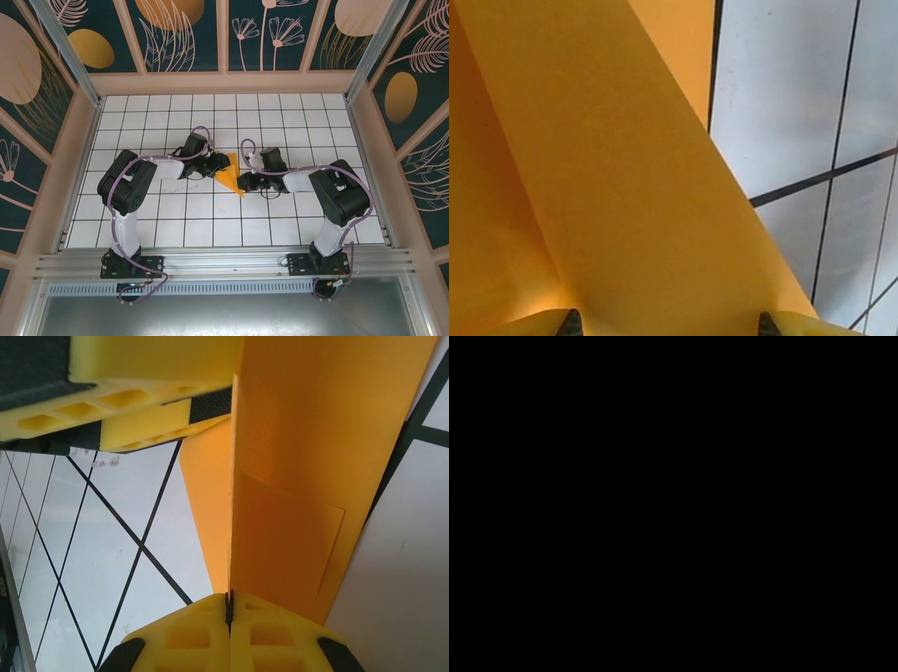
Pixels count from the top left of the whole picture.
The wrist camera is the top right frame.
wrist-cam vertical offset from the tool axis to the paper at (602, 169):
up 0.033 m
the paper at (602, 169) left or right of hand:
left
